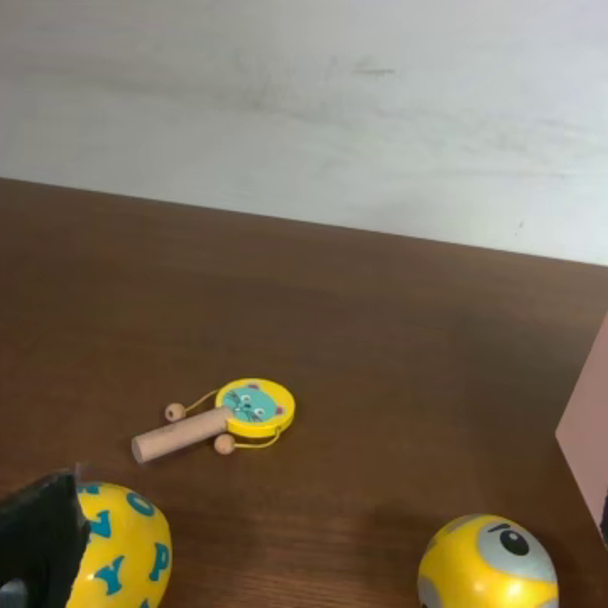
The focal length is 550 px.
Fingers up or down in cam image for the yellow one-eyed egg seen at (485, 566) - Down.
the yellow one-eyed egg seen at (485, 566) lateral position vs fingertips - Right by 0.054 meters.
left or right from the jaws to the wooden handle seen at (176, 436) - Left.
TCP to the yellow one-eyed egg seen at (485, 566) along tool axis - 0.078 meters.
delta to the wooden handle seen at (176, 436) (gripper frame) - Left by 0.097 meters / down by 0.129 meters / forward by 0.172 meters.
